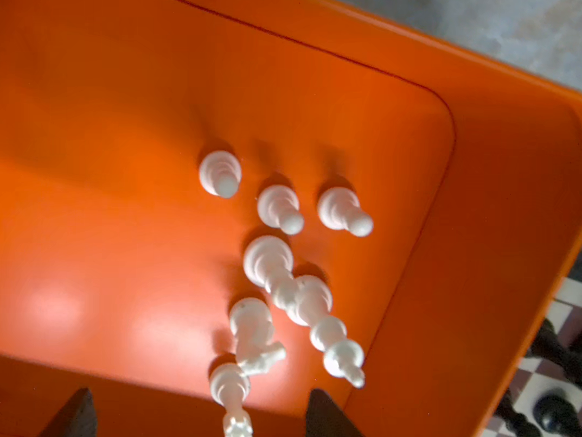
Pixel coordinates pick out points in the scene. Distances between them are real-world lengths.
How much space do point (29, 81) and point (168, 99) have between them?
1.94 inches

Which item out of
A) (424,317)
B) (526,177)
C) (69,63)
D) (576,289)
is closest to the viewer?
(69,63)

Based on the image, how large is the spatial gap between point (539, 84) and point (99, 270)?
0.143 meters

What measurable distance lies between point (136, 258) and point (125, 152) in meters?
0.040

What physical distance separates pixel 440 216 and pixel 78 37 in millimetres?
148

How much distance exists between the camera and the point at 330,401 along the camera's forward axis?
9.4cm

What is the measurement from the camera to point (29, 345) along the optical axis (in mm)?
134

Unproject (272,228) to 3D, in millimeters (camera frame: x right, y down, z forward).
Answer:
(-9, 4, 148)

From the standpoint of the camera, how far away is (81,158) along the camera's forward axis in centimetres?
12.0

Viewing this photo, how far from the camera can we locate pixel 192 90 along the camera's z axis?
125 mm

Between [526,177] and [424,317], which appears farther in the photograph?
[424,317]

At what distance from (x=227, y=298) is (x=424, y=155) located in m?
0.094

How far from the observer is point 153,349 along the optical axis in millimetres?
149

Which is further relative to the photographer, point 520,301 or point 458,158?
point 458,158

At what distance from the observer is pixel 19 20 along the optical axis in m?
0.101

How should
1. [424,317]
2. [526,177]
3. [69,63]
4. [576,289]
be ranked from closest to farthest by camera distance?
1. [69,63]
2. [526,177]
3. [424,317]
4. [576,289]

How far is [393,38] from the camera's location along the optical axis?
0.090 metres

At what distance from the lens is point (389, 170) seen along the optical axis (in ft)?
0.510

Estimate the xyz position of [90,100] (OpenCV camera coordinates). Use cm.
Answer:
(-7.1, -3.9, 11.5)

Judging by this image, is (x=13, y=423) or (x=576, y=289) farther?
(x=576, y=289)

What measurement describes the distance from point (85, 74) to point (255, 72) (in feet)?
0.198

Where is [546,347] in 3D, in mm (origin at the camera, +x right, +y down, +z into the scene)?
(91, 44, 169)

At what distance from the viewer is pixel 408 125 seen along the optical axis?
6.01 inches
